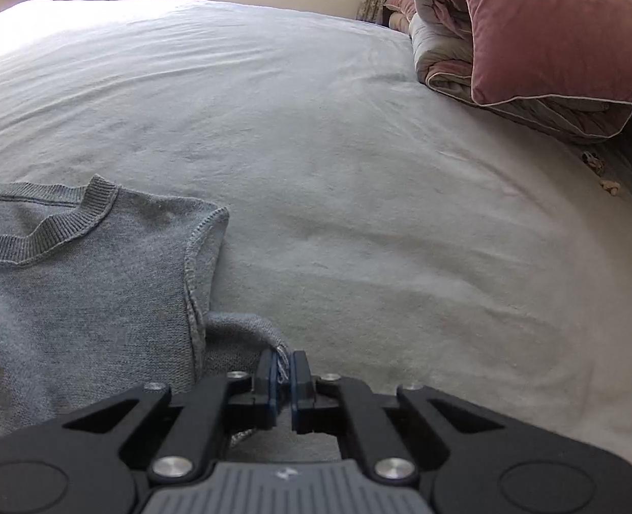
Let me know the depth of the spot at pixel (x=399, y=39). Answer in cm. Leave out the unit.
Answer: 94.9
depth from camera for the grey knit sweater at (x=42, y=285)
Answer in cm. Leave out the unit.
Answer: 18.7
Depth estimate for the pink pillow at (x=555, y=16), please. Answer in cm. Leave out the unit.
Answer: 36.8
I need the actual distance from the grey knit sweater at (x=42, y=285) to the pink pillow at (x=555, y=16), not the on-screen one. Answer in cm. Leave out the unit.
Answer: 64.7
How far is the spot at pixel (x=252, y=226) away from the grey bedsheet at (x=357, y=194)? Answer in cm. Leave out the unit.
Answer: 10.0
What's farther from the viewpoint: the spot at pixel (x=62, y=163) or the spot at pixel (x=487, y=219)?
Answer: spot at pixel (x=487, y=219)
